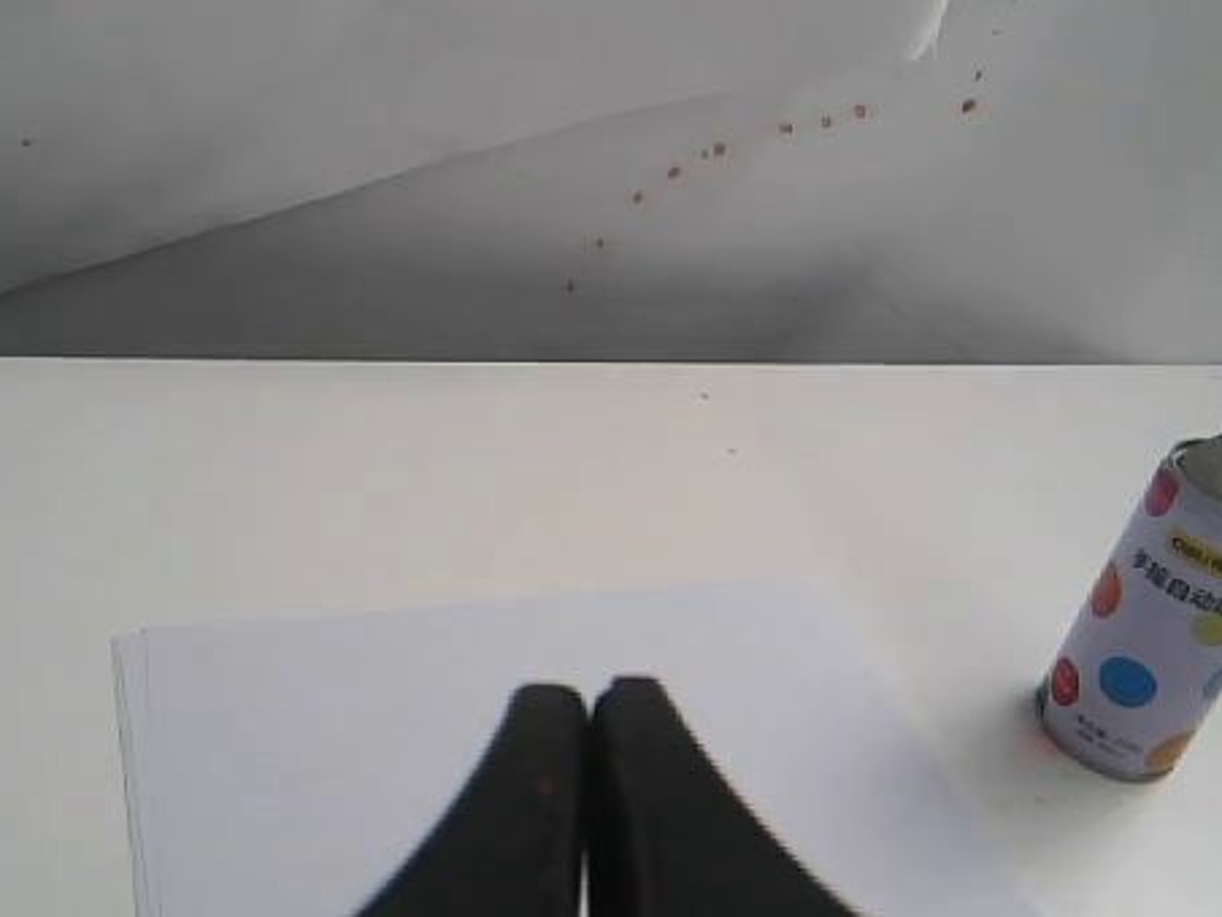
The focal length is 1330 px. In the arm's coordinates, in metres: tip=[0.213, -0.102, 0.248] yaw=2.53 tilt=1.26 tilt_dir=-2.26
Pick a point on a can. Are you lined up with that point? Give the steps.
Can: at (1215, 547)
Spot straight below the gripper: below the picture
Gap right in the picture ≈ 0.274 m
Gap up in the picture ≈ 0.289 m
Picture right, in the arm's axes = (cos(yaw), sin(yaw)) = (cos(2.53), sin(2.53)) = (-0.819, 0.574)
Picture up, in the arm's axes = (-sin(yaw), cos(yaw)) = (-0.574, -0.819)
Move = gap right × picture right + gap up × picture up = 0.274 × (-0.819, 0.574) + 0.289 × (-0.574, -0.819) = (-0.390, -0.079) m
Goal = tip + move = (0.213, -0.102) + (-0.390, -0.079) = (-0.177, -0.181) m
Distance to move = √((-0.390)² + (-0.079)²) = 0.398 m
Lined up (within 0.02 m)? 0.398 ≥ 0.02, so no
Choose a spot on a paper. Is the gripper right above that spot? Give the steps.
Paper: at (296, 750)
Spot straight below the gripper: below the picture
Gap right in the picture ≈ -0.036 m
Gap up in the picture ≈ 0.236 m
Picture right, in the arm's axes = (cos(yaw), sin(yaw)) = (cos(2.53), sin(2.53)) = (-0.819, 0.574)
Picture up, in the arm's axes = (-sin(yaw), cos(yaw)) = (-0.574, -0.819)
Move = gap right × picture right + gap up × picture up = -0.036 × (-0.819, 0.574) + 0.236 × (-0.574, -0.819) = (-0.106, -0.214) m
Goal = tip + move = (0.213, -0.102) + (-0.106, -0.214) = (0.107, -0.316) m
Distance to move = √((-0.106)² + (-0.214)²) = 0.239 m
Lined up (within 0.02 m)? 0.239 ≥ 0.02, so no
